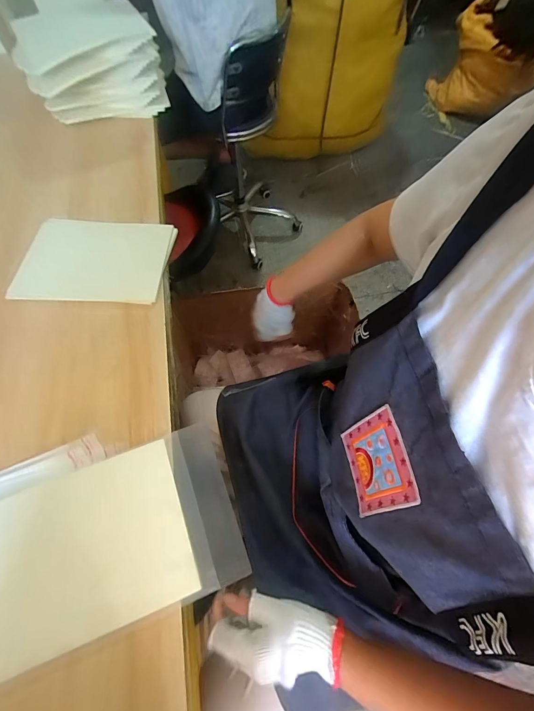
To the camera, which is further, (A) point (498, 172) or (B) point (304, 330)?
(B) point (304, 330)

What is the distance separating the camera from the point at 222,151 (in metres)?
1.31

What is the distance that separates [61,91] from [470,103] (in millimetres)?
2403

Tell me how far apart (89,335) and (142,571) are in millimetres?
362

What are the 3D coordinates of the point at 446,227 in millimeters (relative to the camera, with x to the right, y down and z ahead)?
(138, -98, 250)

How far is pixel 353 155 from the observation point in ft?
6.57

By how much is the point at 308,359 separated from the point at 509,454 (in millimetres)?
1096

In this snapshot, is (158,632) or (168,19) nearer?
(158,632)

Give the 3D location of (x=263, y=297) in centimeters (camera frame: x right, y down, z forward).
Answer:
(-0.6, -10.9, 62.1)

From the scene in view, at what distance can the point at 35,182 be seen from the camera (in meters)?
0.72

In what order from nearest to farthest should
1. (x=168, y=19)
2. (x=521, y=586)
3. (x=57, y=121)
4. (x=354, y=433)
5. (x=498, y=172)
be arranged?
(x=521, y=586) → (x=498, y=172) → (x=354, y=433) → (x=57, y=121) → (x=168, y=19)

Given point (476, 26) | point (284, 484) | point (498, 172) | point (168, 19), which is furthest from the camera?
point (476, 26)

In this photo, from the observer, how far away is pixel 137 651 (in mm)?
334

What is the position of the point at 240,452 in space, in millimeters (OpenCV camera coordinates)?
(-44, 165, 538)

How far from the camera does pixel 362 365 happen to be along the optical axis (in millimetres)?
311

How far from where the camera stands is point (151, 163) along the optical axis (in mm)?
765

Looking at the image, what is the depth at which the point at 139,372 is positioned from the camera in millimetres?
513

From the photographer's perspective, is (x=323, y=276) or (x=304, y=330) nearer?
(x=323, y=276)

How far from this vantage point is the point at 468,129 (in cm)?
206.7

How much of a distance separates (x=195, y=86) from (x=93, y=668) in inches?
54.83

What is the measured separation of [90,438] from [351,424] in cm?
34.8

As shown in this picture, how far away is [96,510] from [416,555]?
0.37m

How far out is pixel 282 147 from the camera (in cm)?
179.5
